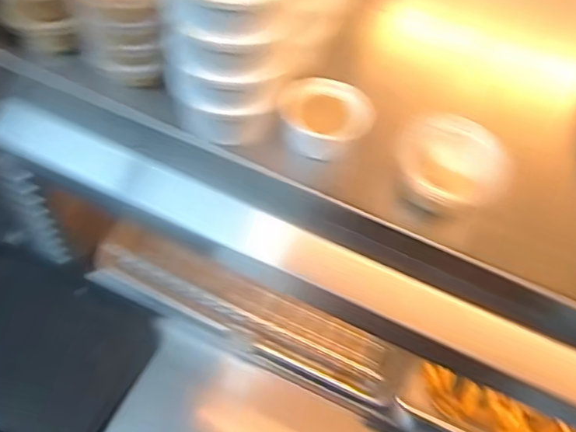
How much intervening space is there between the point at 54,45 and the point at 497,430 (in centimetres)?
68.9

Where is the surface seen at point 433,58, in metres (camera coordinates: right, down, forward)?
(0.131, -0.142, 0.524)

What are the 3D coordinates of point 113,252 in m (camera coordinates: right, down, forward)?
(-0.245, 0.051, 0.793)

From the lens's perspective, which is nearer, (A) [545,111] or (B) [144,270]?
(A) [545,111]

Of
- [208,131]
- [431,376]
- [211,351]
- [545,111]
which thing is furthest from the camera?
[211,351]

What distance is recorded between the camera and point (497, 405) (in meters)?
0.75

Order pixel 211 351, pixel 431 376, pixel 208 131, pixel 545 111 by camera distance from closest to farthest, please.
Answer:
pixel 208 131, pixel 545 111, pixel 431 376, pixel 211 351

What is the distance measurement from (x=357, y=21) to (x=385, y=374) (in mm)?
452

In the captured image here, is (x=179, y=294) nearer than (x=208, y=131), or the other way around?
(x=208, y=131)

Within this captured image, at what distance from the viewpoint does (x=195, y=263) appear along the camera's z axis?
2.720ft

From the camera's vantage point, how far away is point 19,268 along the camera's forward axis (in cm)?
81.2

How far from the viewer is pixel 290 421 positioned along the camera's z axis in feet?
3.36

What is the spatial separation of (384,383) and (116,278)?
0.39m

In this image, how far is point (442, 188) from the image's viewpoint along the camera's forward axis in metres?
0.39

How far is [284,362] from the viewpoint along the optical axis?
747mm

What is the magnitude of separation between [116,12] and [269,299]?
1.596ft

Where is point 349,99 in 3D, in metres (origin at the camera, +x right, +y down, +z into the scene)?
(0.045, -0.087, 0.428)

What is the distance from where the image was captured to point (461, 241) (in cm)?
44.2

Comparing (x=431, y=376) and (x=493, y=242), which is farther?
(x=431, y=376)

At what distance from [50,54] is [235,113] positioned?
0.609 feet

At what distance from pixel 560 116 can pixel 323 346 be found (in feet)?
1.36

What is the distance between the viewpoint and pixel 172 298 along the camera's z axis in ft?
2.51

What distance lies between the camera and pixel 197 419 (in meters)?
0.99
